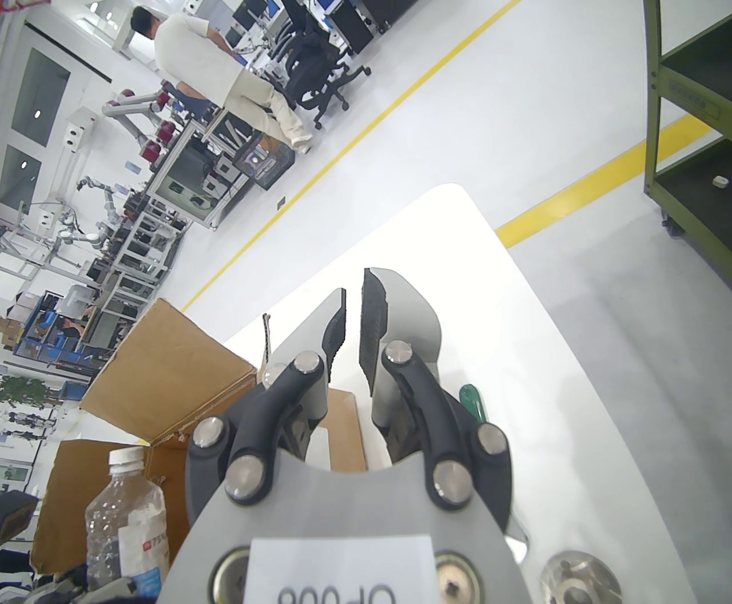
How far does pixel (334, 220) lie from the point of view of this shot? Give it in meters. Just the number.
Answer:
1.77
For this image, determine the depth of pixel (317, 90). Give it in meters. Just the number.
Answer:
2.34
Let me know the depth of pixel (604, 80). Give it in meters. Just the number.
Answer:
0.93
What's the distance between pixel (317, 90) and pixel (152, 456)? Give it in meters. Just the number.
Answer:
2.82
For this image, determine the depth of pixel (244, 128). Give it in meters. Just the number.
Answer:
2.74
